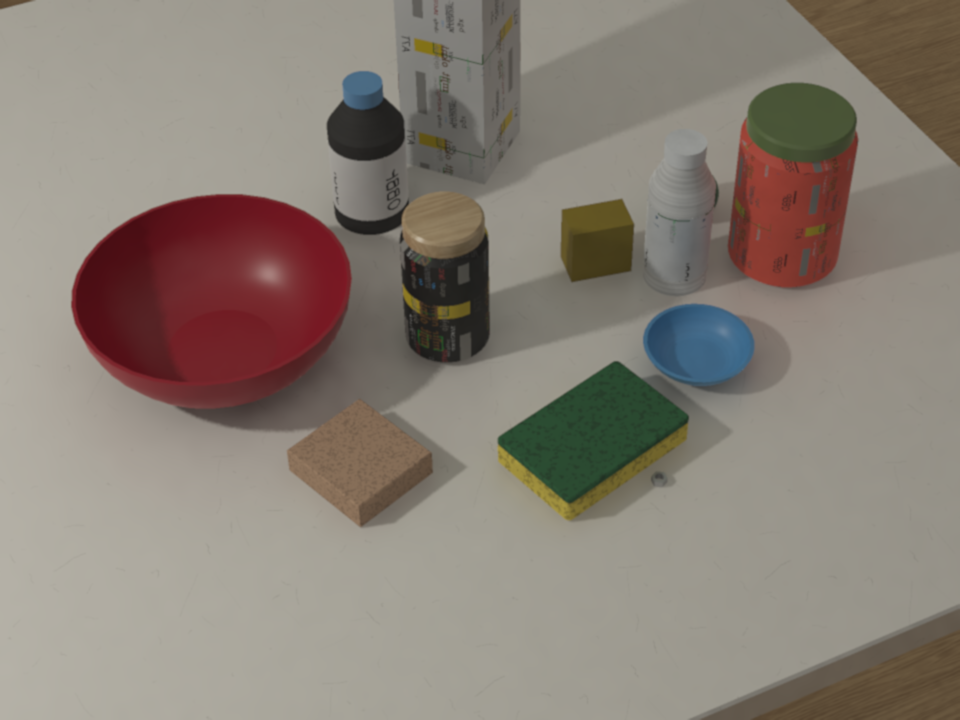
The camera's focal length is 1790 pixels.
Relative to the camera, the box at pixel (360, 462) sits at a depth of 1.2 m.
Relative to the camera, the sponge at pixel (592, 439) sits at a depth of 1.2 m.
Relative to the camera, the jar at pixel (792, 184) sits at a depth of 1.3 m.
Relative to the camera, point (569, 450) sits at a depth of 1.2 m.
Relative to the camera, the bottle at pixel (367, 157) sits at a depth of 1.3 m.
Relative to the camera, point (917, 588) sits at a depth of 1.1 m.
Depth comparison of point (755, 295) and point (913, 573): the farther is point (755, 295).
